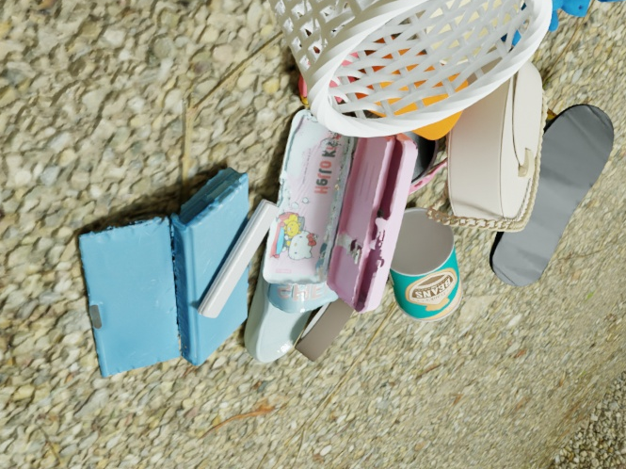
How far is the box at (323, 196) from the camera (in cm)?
90.0
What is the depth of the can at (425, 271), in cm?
117.2
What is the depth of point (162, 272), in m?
0.839
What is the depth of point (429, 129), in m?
0.834
